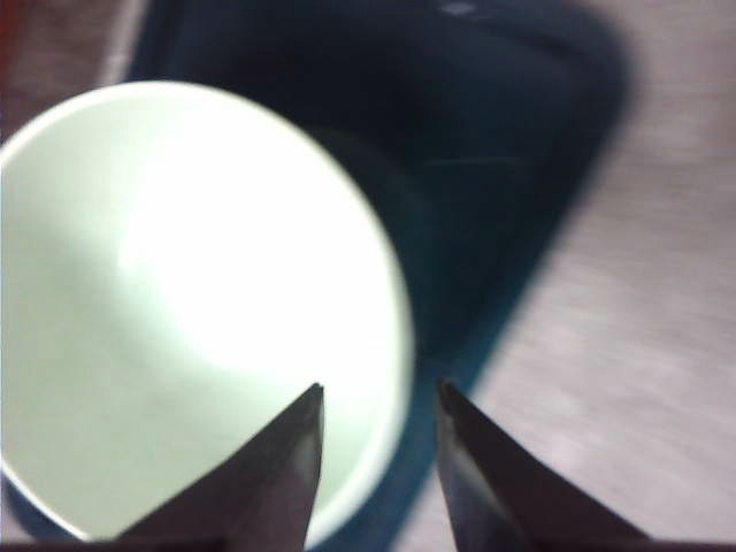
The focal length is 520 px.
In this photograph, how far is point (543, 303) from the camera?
7.10 inches

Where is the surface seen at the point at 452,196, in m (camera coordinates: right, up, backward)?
(0.025, 0.026, -0.175)

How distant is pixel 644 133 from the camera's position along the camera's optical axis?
0.166m

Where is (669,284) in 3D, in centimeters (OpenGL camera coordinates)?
(9.7, -0.3, -17.3)

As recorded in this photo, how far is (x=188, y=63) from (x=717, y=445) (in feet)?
0.743

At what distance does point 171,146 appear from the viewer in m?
0.153

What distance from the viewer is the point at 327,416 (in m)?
0.177

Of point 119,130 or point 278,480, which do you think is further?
point 119,130

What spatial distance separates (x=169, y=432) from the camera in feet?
0.605

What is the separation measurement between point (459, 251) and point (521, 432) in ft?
0.234

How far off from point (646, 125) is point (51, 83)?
0.685 feet

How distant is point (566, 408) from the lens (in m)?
0.186

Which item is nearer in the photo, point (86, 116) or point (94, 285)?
point (86, 116)

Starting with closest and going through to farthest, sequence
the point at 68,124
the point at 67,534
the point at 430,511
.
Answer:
the point at 68,124 < the point at 430,511 < the point at 67,534

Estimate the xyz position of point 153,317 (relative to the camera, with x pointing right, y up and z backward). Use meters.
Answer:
(-0.081, -0.016, -0.188)

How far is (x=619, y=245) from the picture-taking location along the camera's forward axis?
0.173 m

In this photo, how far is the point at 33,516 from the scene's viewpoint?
223mm

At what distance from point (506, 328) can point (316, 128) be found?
0.315 ft

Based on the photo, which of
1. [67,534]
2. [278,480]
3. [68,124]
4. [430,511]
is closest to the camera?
[278,480]

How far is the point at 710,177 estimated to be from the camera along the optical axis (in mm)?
166

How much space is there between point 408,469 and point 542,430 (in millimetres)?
51

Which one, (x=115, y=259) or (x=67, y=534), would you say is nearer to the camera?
(x=115, y=259)

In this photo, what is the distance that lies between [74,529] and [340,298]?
108mm
